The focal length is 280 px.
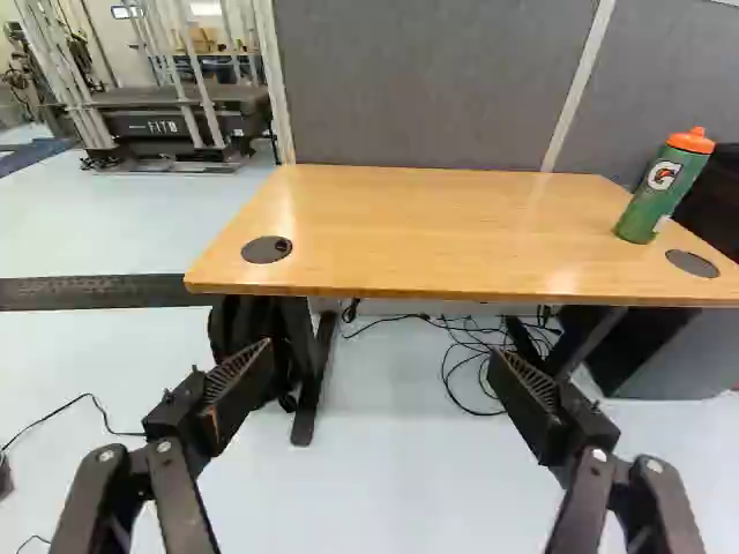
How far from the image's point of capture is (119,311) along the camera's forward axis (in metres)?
1.36

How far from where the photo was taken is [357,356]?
3.887ft

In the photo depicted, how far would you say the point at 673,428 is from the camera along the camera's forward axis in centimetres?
98.2

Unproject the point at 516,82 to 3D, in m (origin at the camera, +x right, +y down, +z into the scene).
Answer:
(0.381, -0.571, 0.754)

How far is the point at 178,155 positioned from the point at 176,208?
102.4 cm

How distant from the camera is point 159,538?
0.74 metres

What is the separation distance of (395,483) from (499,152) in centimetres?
108.0

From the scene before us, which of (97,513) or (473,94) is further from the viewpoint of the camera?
(473,94)

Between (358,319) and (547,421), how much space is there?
4.039 ft

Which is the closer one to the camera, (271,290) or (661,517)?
(661,517)

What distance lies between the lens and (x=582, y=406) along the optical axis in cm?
12.0

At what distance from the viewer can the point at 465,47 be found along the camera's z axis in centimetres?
70.4

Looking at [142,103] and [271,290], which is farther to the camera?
[142,103]

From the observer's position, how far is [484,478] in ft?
2.79

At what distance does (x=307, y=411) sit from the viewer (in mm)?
978

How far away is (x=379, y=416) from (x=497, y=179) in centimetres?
88.0

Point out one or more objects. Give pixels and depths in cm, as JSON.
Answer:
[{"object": "green bottle", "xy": [662, 195], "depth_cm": 50.0}, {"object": "wooden table", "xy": [439, 231], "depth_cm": 58.6}]

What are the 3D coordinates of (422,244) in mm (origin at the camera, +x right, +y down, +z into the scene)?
(85, -88, 546)
